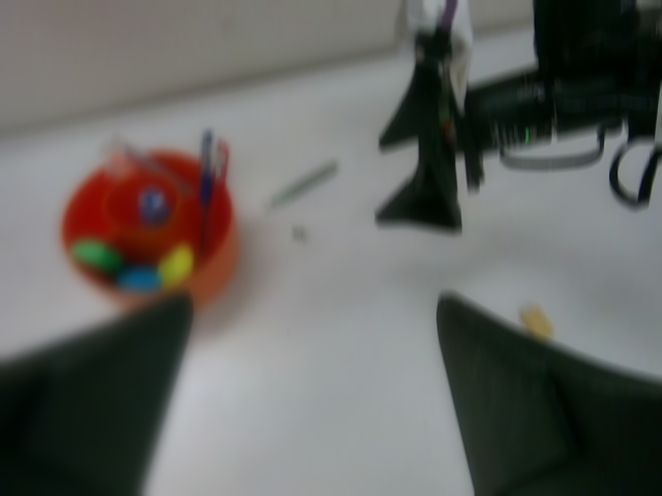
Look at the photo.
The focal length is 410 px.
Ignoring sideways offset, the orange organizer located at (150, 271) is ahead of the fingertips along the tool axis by 107 mm.
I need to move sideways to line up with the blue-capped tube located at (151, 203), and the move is 130 mm left.
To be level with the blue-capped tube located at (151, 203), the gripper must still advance 145 mm.
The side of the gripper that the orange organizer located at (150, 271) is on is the left.
